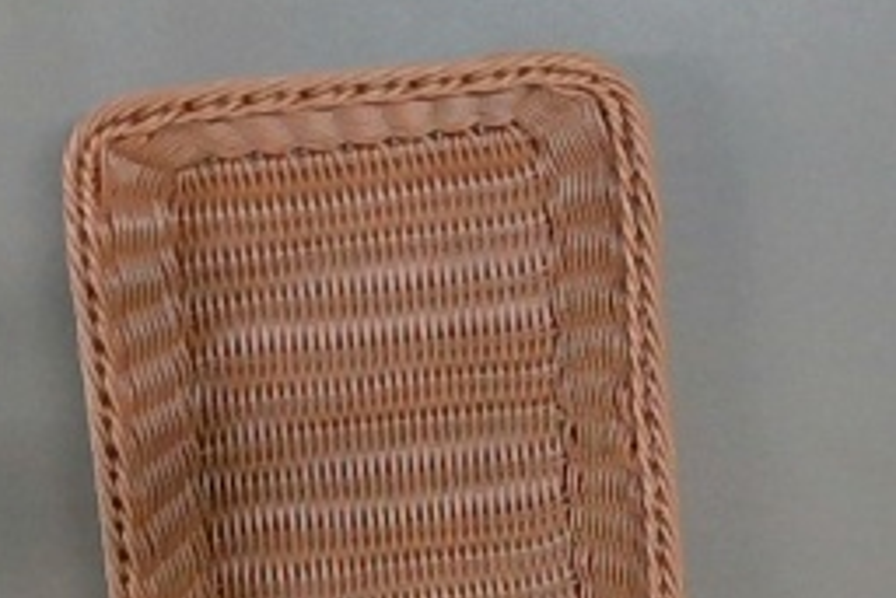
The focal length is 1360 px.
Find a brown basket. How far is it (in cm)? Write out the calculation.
Pixel: (365, 292)
Opposite edges: (100, 488), (667, 433)
Size in pixels = sqrt((667 - 100)**2 + (488 - 433)**2) = 570 px
Physical size ~ 23.9 cm
Depth = focal length * physical size / size in pixels = 1360 * 23.9 / 570 = 57.0 cm
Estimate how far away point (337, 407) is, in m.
0.622
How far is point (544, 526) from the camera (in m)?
0.627
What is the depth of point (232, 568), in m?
0.626
